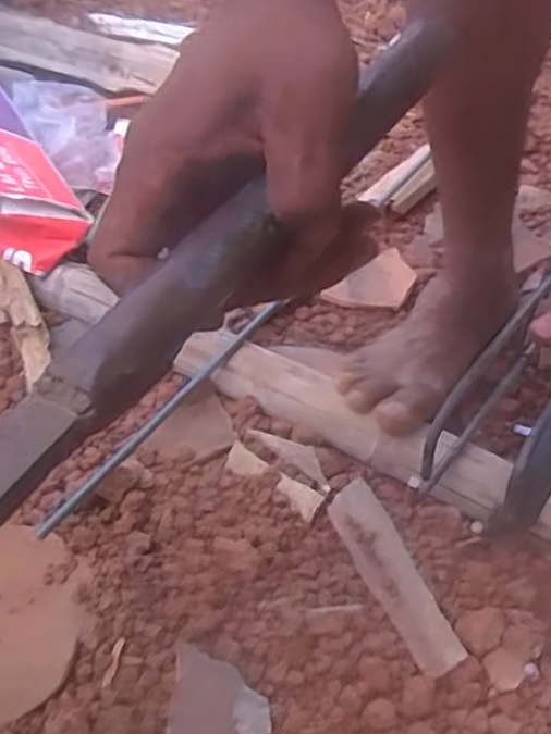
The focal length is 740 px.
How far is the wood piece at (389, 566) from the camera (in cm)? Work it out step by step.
Edge pixels: (342, 489), (446, 672)
True span ≈ 14.6 cm
Apparent span = √((446 − 342)² + (672 − 489)²) = 210 px
Depth = focal length × true span / apparent span = 740 × 14.6 / 210 = 51.4 cm
